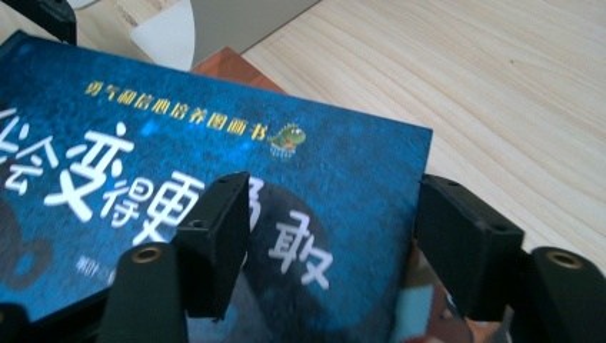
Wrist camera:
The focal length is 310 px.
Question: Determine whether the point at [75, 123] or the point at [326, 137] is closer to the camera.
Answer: Closer: the point at [326, 137]

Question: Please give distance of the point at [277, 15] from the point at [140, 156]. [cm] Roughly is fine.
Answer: Looks like 15 cm.

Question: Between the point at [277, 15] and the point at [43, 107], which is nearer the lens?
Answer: The point at [43, 107], I think.

